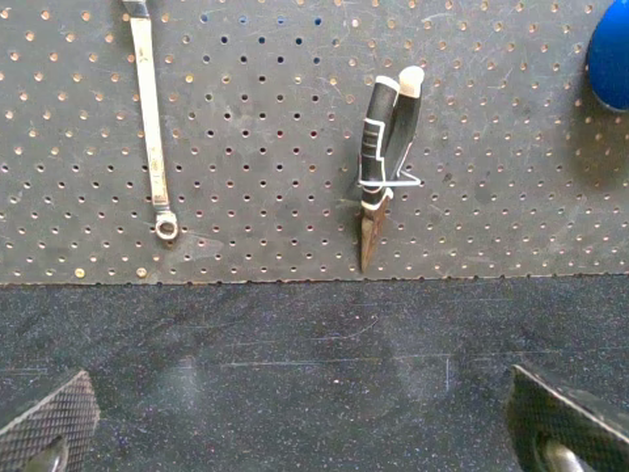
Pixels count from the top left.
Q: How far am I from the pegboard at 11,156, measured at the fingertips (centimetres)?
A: 32.2 cm
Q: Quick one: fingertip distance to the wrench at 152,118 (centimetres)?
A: 26.5 cm
